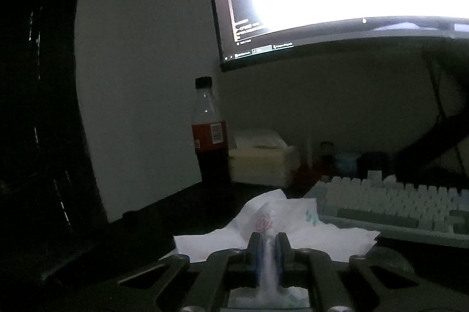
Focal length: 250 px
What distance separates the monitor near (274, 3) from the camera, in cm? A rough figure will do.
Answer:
About 31 centimeters.
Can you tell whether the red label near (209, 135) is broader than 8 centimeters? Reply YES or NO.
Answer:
NO.
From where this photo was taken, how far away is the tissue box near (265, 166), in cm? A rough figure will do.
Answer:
About 53 centimeters.
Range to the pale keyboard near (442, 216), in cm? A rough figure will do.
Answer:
About 29 centimeters.
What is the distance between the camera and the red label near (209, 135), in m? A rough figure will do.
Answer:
About 0.41 meters.
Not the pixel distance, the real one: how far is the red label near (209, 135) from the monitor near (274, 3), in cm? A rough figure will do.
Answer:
About 24 centimeters.
